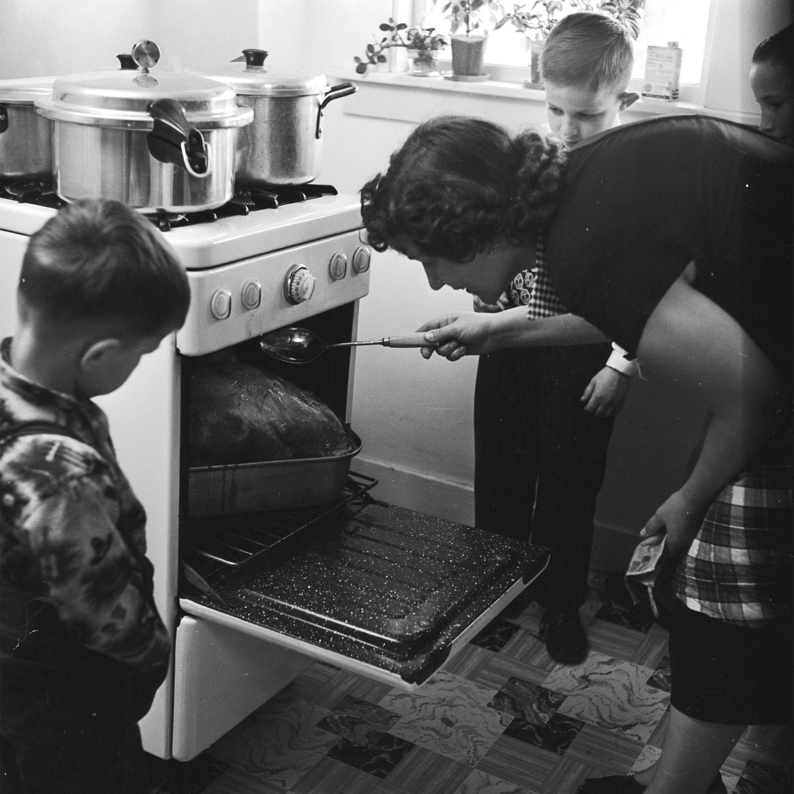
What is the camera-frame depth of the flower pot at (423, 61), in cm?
132.0
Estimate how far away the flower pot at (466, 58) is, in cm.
131.2
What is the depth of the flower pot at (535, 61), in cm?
115.3
